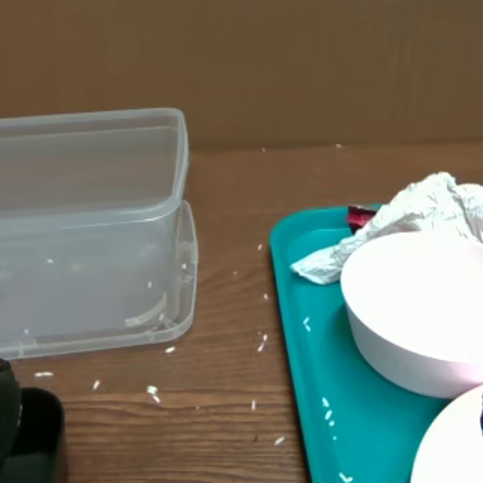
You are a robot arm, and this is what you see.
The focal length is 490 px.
what's the forward distance to the teal tray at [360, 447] from the fingertips along the approach axis
Answer in centimetres. Number only.
10.7
can u tell if the teal tray is left or right of gripper
right
How far should the fingers shift up or down, in the wrist frame, to be in line with the teal tray? Answer in centimetres. Number only. Positive means up.
-15.4
